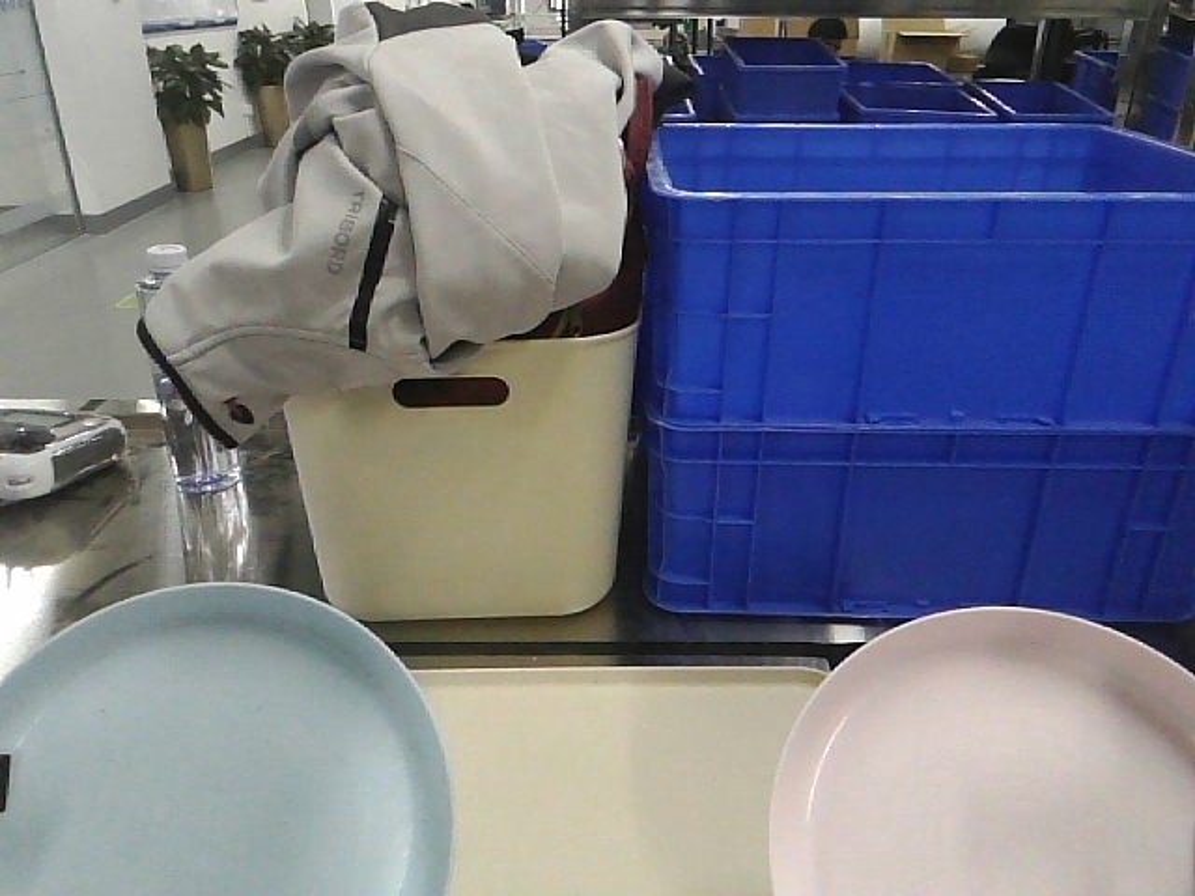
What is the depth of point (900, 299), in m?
0.605
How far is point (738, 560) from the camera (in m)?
0.691
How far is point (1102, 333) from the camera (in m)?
0.610
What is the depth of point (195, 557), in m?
0.796
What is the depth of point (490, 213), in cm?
49.6
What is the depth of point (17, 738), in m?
0.341
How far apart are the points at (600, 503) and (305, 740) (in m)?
0.335
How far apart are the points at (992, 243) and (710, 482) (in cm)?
24.3
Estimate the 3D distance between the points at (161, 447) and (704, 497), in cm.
63.6
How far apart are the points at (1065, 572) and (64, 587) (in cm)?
79.1
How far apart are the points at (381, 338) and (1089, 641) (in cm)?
36.3
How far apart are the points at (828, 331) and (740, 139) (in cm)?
31.9
